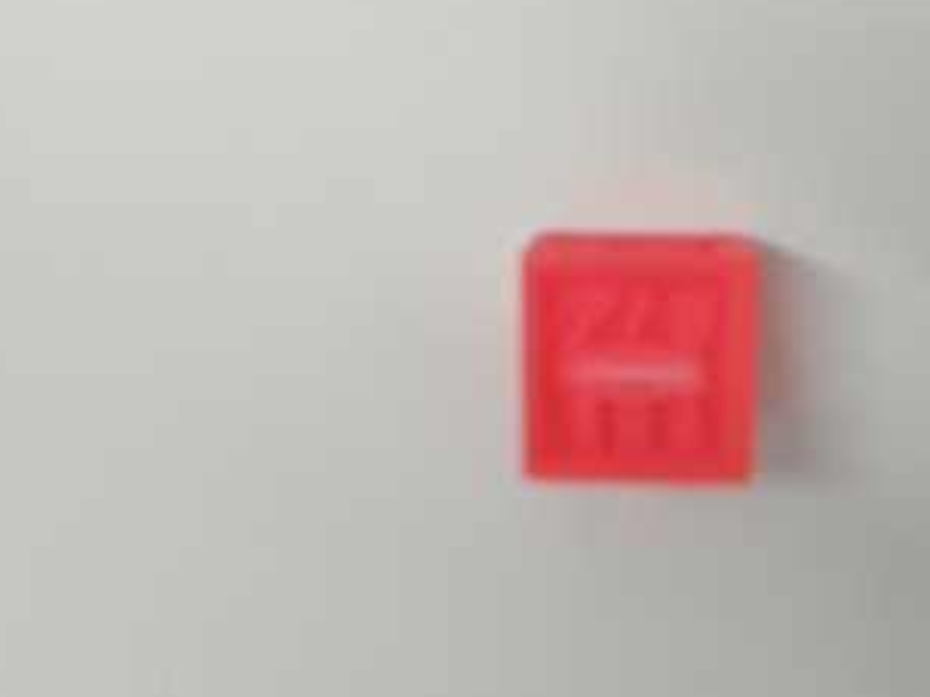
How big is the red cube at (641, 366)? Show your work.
Real span ≈ 5.7 cm
Edges: (641, 237), (641, 480)
Span in the image = 480 - 237 = 243 px
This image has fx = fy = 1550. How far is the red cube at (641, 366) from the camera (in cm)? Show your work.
Distance = focal length * real span / span in the image = 1550 * 5.7 / 243 = 36.4 cm
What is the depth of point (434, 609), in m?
0.43
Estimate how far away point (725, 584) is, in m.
0.42
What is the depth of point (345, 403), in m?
0.41
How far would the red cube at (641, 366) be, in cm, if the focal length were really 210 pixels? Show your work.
Distance = focal length * real span / span in the image = 210 * 5.7 / 243 = 4.9 cm
